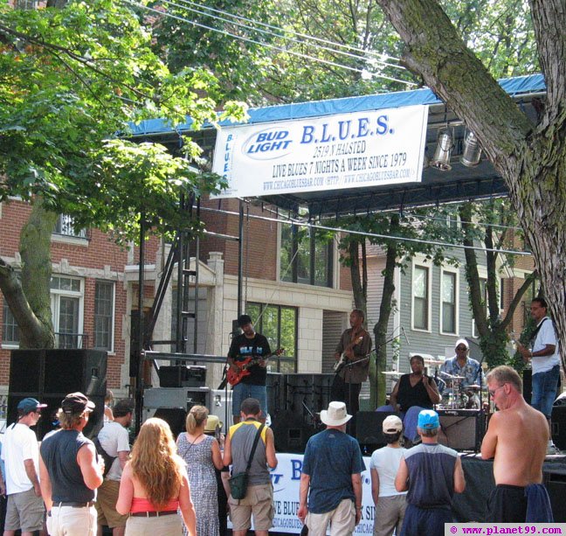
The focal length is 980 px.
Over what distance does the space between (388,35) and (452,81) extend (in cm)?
1872

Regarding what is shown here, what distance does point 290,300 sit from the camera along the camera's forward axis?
29.9 m

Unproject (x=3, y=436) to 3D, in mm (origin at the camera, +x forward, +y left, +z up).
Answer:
(10984, 3129, -1890)

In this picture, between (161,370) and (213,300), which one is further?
(213,300)

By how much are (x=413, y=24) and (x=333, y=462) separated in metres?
4.35

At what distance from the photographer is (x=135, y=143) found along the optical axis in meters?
15.2

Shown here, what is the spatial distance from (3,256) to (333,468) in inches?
643

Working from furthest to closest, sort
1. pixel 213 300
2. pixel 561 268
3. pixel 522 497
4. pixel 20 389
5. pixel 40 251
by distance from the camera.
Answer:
pixel 213 300, pixel 40 251, pixel 20 389, pixel 522 497, pixel 561 268

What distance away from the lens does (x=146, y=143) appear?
14508mm

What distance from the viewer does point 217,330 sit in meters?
27.2

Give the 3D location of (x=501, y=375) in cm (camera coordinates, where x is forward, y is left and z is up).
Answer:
(733, -164, -80)

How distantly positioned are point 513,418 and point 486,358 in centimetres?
1759

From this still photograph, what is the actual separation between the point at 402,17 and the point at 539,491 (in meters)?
3.58

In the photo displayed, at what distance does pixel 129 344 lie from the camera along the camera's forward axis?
86.8 feet

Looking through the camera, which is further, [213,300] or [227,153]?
[213,300]

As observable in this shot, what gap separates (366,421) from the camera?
529 inches

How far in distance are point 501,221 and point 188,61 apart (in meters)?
10.9

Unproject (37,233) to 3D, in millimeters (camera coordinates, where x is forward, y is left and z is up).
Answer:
(16859, 4217, 601)

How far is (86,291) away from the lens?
25.6 metres

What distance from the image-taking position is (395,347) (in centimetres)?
3056

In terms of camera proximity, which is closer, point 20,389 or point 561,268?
point 561,268

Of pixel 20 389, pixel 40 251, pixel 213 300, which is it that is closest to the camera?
pixel 20 389

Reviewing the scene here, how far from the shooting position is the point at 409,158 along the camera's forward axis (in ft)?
42.8
